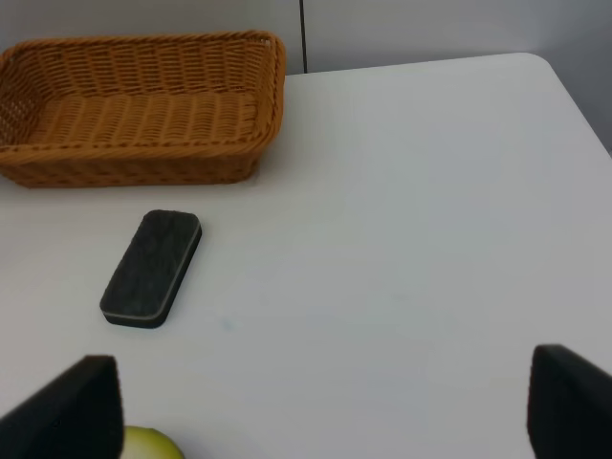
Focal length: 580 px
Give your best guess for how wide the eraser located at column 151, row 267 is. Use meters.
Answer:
roughly 0.053 m
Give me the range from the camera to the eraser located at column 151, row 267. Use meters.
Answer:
roughly 0.471 m
